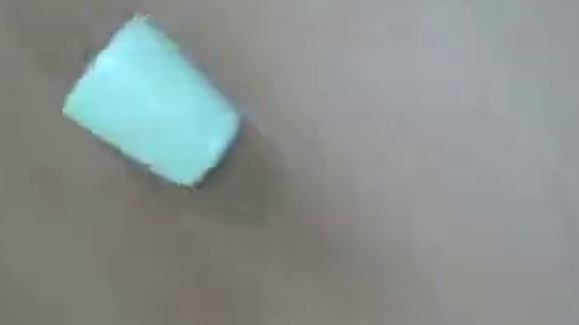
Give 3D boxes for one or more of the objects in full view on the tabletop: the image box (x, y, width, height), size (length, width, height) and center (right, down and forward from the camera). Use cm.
light blue cup: [62, 17, 179, 168], [8.4, 6.7, 6.8], [-7.0, -3.2, 41.7] cm

